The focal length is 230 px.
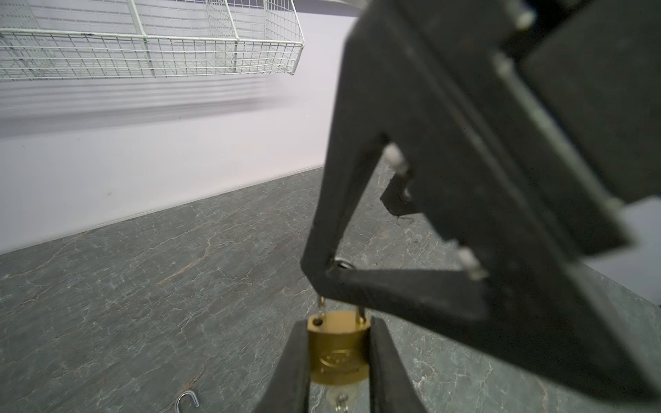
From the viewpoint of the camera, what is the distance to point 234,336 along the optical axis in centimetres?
31.5

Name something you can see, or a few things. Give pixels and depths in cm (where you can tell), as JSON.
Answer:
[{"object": "key", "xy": [340, 396]}, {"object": "brass lock", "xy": [337, 348], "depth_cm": 7.6}]

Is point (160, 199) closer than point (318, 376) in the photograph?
No

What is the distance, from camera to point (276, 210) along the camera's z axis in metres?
0.527

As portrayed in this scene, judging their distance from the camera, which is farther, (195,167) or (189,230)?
(195,167)

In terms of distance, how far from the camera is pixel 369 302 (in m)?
0.066

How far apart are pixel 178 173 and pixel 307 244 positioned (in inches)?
22.04

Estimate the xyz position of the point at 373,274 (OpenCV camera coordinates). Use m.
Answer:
(0.012, 0.020, 0.070)

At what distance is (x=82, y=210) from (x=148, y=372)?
0.359m

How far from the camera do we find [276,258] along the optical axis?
421 mm

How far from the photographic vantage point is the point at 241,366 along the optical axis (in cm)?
28.9

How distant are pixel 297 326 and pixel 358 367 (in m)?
0.027

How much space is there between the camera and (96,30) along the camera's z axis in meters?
0.361

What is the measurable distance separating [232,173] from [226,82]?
0.636ft

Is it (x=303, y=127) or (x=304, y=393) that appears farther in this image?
(x=303, y=127)

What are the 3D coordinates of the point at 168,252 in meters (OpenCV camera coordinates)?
(-0.299, 0.082, 0.415)

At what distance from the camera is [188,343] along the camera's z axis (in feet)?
0.996

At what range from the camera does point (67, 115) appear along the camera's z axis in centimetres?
38.5
